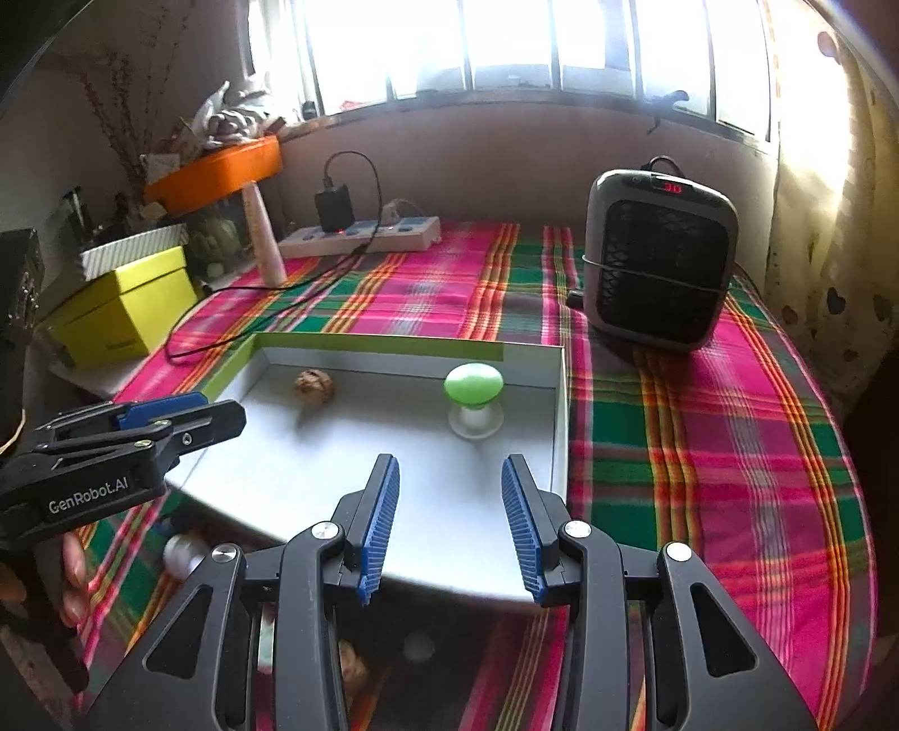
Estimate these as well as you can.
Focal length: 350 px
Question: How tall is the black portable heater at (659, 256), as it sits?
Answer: It stands 12.9 cm high.

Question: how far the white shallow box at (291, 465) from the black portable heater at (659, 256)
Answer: Around 27.9 cm.

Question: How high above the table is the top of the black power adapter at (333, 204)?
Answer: Its top is 8.8 cm up.

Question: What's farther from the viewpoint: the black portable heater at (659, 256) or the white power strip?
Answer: The white power strip sits farther back.

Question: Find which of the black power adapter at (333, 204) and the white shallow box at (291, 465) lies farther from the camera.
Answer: The black power adapter.

